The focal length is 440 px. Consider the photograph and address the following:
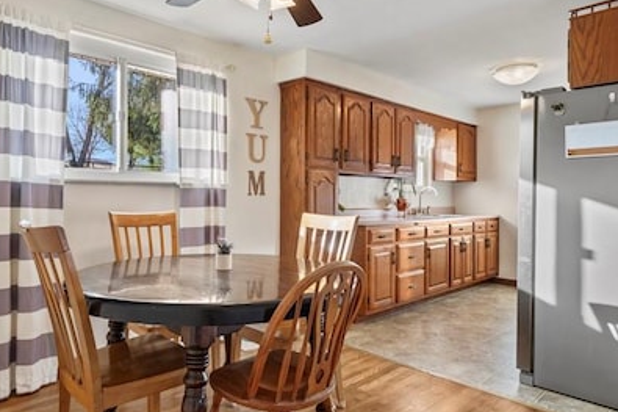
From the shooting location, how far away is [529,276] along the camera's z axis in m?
2.76

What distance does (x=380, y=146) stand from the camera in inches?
184

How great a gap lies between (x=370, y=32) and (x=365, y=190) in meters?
2.09

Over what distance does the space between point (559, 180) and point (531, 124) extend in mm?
371

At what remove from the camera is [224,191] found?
3427mm

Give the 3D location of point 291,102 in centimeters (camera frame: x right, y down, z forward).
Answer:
(-16, -92, 392)

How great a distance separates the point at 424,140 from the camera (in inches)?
217

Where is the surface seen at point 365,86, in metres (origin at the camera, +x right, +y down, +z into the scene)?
(0.54, -1.18, 4.42)

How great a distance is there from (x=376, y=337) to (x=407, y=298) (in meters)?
0.90

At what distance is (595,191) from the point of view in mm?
2518

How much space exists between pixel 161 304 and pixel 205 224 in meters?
1.96

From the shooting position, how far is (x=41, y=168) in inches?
97.7

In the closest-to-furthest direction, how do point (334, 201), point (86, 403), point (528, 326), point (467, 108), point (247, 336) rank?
point (86, 403) < point (247, 336) < point (528, 326) < point (334, 201) < point (467, 108)

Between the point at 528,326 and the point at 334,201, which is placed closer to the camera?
the point at 528,326

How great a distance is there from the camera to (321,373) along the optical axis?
1602mm

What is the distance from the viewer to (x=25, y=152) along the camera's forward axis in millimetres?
2419

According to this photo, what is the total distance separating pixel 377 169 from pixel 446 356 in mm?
2040

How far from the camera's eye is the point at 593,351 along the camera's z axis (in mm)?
2533

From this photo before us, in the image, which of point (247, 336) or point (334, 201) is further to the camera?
point (334, 201)

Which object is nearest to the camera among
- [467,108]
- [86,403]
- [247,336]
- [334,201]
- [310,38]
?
[86,403]

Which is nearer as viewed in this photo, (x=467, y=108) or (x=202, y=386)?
(x=202, y=386)

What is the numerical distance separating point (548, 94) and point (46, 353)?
330 centimetres

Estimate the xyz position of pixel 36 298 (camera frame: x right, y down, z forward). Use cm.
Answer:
(-156, 52, 245)
